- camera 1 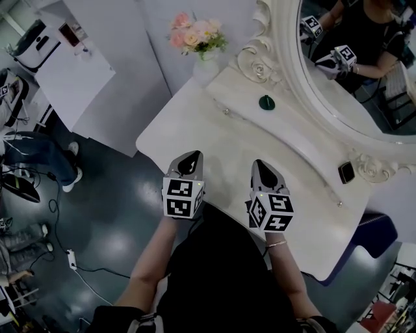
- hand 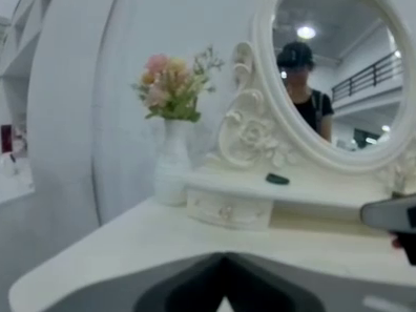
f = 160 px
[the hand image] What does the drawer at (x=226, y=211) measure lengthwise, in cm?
about 16.9 centimetres

